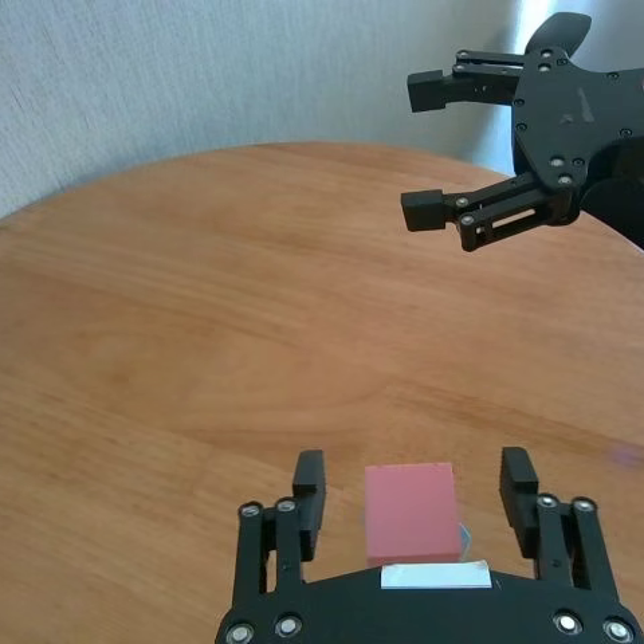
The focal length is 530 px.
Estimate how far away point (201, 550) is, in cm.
24.9
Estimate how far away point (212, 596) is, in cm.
23.6
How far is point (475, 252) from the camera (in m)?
0.38
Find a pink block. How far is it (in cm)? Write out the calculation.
Position in the image: (411, 509)
Edge pixels: (365, 516), (456, 511)
Apparent size = sqrt((456 - 365)^2 + (516 - 511)^2) = 91 px
True size ≈ 2.8 cm
Depth = focal length * true size / apparent size = 530 * 2.8 / 91 = 16.3 cm
